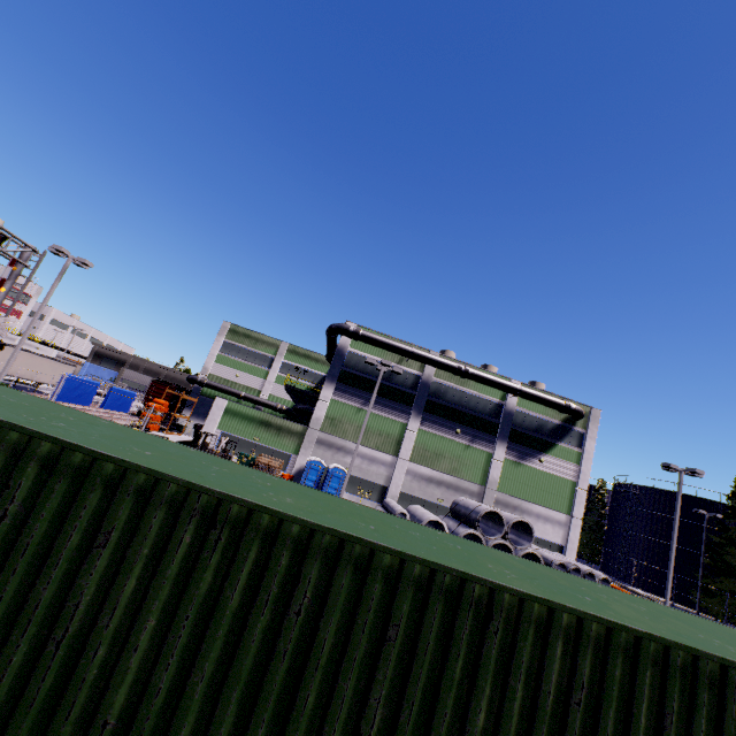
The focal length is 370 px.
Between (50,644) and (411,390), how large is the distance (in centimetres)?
3080

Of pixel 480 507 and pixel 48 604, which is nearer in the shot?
pixel 48 604

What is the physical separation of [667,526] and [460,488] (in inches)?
1268

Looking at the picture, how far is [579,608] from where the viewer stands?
2.94m

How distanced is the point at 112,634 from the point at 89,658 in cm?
17

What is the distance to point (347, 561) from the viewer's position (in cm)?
282

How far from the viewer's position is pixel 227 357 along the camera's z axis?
1864 inches

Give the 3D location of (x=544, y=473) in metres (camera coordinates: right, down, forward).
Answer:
(15.62, 9.31, 32.56)

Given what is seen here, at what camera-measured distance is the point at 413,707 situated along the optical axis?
8.75 ft

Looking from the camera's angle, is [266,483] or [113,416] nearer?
[266,483]

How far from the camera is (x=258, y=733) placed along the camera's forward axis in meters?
2.53

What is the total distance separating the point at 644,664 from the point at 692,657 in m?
0.44

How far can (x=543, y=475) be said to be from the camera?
32.5 metres

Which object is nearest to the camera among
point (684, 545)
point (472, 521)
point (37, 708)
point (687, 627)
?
point (37, 708)

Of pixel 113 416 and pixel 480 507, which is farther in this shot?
pixel 113 416

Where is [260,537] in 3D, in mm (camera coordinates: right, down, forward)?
(-822, 1296, 2812)

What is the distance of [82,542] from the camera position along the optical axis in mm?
2684

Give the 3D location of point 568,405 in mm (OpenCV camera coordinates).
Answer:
(17552, 3269, 32188)

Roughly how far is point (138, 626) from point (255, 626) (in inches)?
31.8

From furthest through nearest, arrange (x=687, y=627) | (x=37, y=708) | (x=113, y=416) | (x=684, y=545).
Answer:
(x=684, y=545) → (x=113, y=416) → (x=687, y=627) → (x=37, y=708)

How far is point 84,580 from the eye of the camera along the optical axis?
2613 millimetres

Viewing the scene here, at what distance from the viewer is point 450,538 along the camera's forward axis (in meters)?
4.54

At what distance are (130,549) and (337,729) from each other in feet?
6.41
